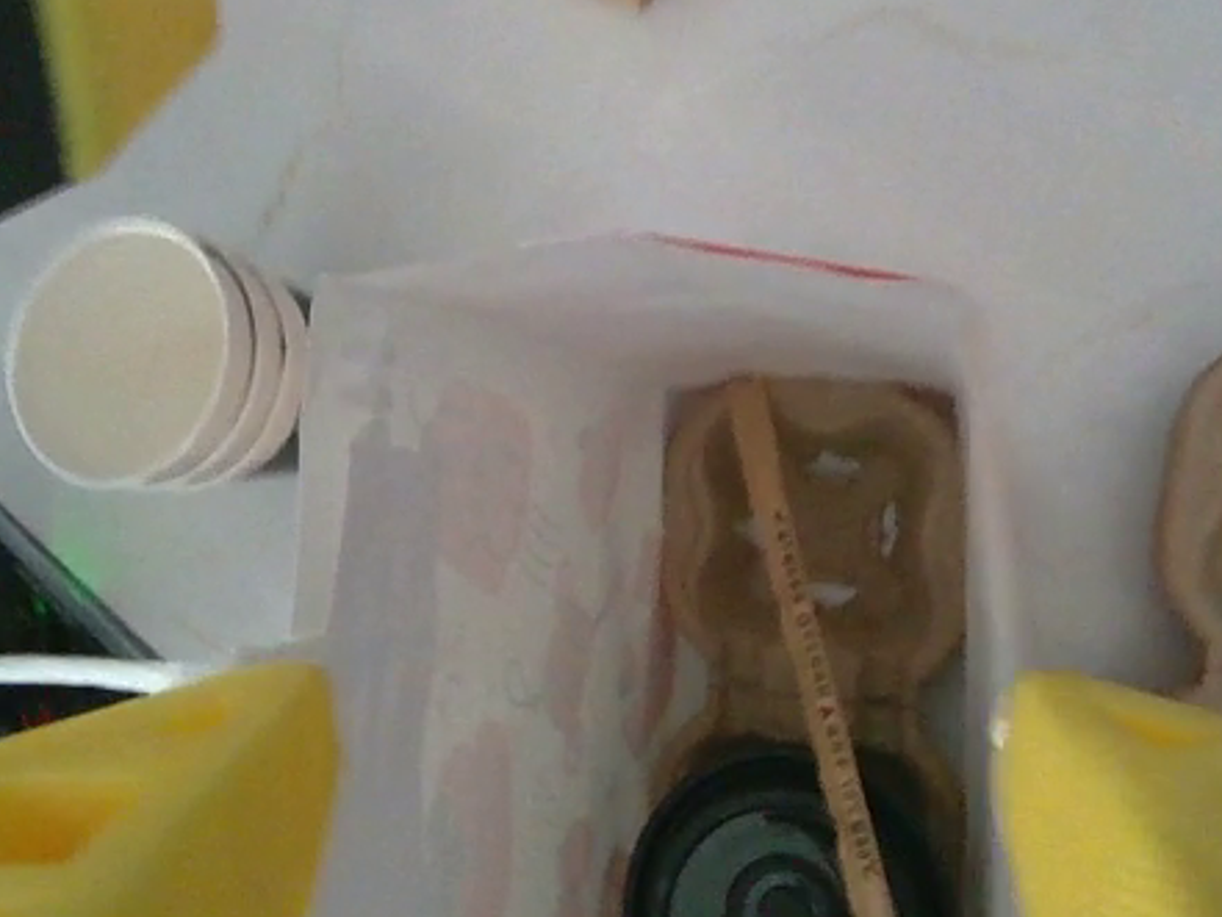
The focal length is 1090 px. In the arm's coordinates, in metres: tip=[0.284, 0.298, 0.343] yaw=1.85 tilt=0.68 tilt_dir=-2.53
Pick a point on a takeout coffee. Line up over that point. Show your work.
Takeout coffee: at (780, 915)
Where the gripper would land: (889, 564)
Offset right in the picture ~ -0.023 m
Offset up in the picture ~ -0.084 m
Picture right, in the arm's axes = (cos(yaw), sin(yaw)) = (cos(1.85), sin(1.85)) = (-0.276, 0.961)
Picture up, in the arm's axes = (-sin(yaw), cos(yaw)) = (-0.961, -0.276)
Move = offset right * picture right + offset up * picture up = -0.023 * (-0.276, 0.961) + (-0.084) * (-0.961, -0.276) = (0.087, 0.001) m
Target = tip + move = (0.284, 0.298) + (0.087, 0.001) = (0.371, 0.299) m
Distance to move = sqrt(0.087**2 + 0.001**2) = 0.087 m
Lined up already (within 0.02 m)? 0.087 >= 0.02, so no
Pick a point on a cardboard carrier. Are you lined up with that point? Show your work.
Cardboard carrier: at (813, 464)
Where the gripper would land: (889, 564)
Offset right in the picture ~ -0.028 m
Offset up in the picture ~ 0.038 m
Picture right, in the arm's axes = (cos(yaw), sin(yaw)) = (cos(1.85), sin(1.85)) = (-0.276, 0.961)
Picture up, in the arm's axes = (-sin(yaw), cos(yaw)) = (-0.961, -0.276)
Move = offset right * picture right + offset up * picture up = -0.028 * (-0.276, 0.961) + 0.038 * (-0.961, -0.276) = (-0.029, -0.037) m
Target = tip + move = (0.284, 0.298) + (-0.029, -0.037) = (0.255, 0.261) m
Distance to move = sqrt((-0.029)**2 + (-0.037)**2) = 0.047 m
Lined up (within 0.02 m)? 0.047 >= 0.02, so no
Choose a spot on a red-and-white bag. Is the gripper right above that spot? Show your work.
Red-and-white bag: at (464, 580)
Where the gripper would land: (889, 564)
Offset right in the picture ~ -0.082 m
Offset up in the picture ~ 0.003 m
Picture right, in the arm's axes = (cos(yaw), sin(yaw)) = (cos(1.85), sin(1.85)) = (-0.276, 0.961)
Picture up, in the arm's axes = (-sin(yaw), cos(yaw)) = (-0.961, -0.276)
Move = offset right * picture right + offset up * picture up = -0.082 * (-0.276, 0.961) + 0.003 * (-0.961, -0.276) = (0.020, -0.080) m
Target = tip + move = (0.284, 0.298) + (0.020, -0.080) = (0.304, 0.218) m
Distance to move = sqrt(0.020**2 + (-0.080)**2) = 0.082 m
Lined up (within 0.02 m)? 0.082 >= 0.02, so no
